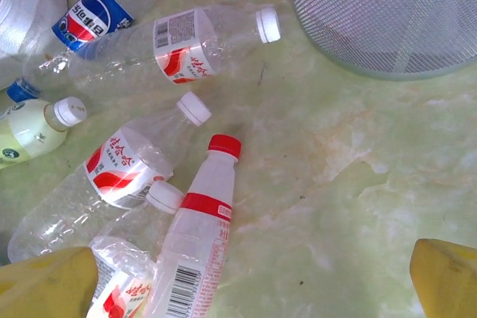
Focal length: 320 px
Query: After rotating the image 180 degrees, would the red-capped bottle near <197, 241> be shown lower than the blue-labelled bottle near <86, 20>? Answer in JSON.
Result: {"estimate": "no"}
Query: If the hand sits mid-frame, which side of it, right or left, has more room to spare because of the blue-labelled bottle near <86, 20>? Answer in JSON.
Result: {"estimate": "right"}
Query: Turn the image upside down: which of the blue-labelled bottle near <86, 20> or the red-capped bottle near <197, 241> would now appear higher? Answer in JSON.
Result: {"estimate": "the red-capped bottle"}
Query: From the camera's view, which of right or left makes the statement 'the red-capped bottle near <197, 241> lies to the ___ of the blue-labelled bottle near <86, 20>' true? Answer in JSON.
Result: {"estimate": "right"}
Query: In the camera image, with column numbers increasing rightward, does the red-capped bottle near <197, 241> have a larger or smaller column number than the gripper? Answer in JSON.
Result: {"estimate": "smaller"}
